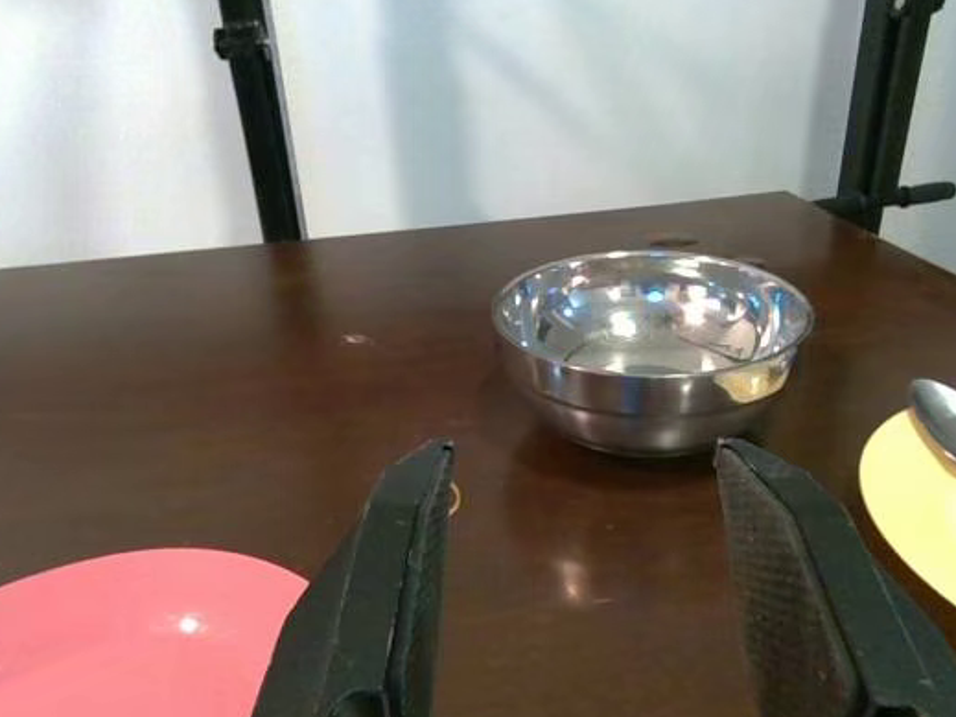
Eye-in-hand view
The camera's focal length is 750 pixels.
The real width of the shiny metal bowl is roughly 13.6 cm.
